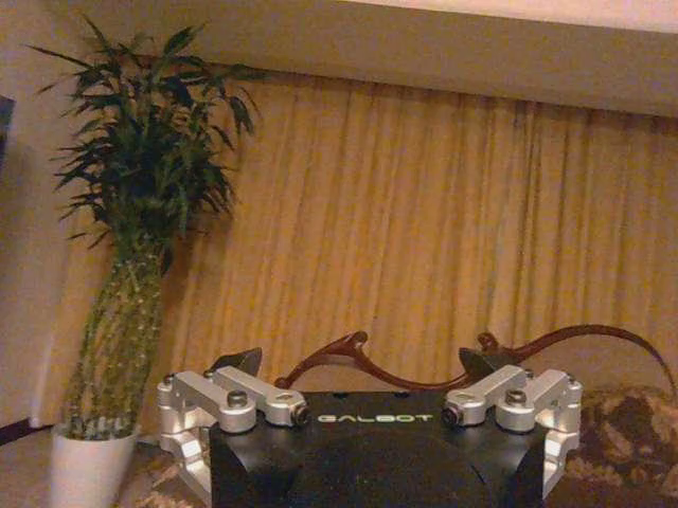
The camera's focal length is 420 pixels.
Question: how far the spot at pixel (x=586, y=370) from the spot at pixel (x=527, y=318)
(in meters)
Answer: 0.62 meters

Question: Can you tell me whether the spot at pixel (x=188, y=52) or the spot at pixel (x=352, y=369) is closer to the camera?
Answer: the spot at pixel (x=352, y=369)

Question: Quick one: the spot at pixel (x=614, y=291) or the spot at pixel (x=586, y=370), which is farther out from the camera?
Answer: the spot at pixel (x=614, y=291)

Question: Say the depth of the spot at pixel (x=649, y=38). (in meters)
Answer: 1.72 meters

Question: Tell me how far into the scene the spot at pixel (x=452, y=273) sits, measured from the camera. (in meters)
Answer: 2.38 meters

Question: Distance from the spot at pixel (x=649, y=38) to the spot at pixel (x=614, y=291) (meters)?
Answer: 1.29 meters

Question: Tell me how far into the scene the spot at pixel (x=527, y=318) sits, measured from the camera. (in meters)
Answer: 2.33 meters

